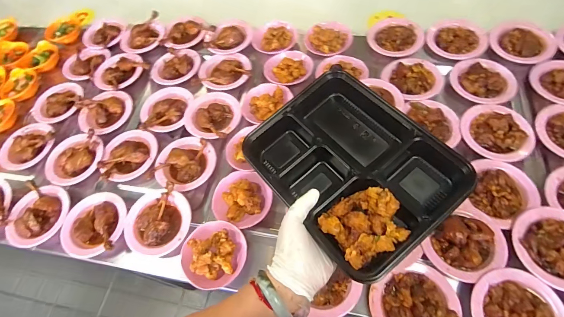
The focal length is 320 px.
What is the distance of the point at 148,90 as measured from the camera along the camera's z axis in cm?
92.4

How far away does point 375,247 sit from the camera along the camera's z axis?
38.6 cm

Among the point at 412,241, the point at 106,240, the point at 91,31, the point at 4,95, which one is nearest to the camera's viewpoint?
the point at 412,241

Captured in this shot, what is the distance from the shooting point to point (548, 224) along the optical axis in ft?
1.876

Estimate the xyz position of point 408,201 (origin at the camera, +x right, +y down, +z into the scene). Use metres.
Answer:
(0.173, 0.059, 0.429)

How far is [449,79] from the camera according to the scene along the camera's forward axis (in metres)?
0.781

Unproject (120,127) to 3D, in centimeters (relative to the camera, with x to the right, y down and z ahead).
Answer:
(-43.4, -8.4, 84.7)

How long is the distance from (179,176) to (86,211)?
0.217 m

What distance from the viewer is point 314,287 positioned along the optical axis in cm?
37.9

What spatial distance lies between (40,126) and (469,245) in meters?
1.054

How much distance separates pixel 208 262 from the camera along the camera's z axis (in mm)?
605

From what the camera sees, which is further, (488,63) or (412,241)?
(488,63)

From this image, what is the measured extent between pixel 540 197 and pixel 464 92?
283 millimetres

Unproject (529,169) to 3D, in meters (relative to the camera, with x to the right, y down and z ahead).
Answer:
(0.527, 0.023, 0.671)

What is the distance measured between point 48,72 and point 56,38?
0.398ft

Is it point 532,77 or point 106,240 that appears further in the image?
point 532,77

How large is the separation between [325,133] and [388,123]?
0.317 ft

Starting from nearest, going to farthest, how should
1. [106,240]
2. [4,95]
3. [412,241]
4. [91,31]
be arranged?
1. [412,241]
2. [106,240]
3. [4,95]
4. [91,31]

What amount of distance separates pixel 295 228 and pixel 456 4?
103.2 centimetres

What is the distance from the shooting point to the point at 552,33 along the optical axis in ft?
2.585

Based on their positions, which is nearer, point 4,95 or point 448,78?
point 448,78

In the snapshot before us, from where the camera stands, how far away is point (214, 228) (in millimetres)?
654

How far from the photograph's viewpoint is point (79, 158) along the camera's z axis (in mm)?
764
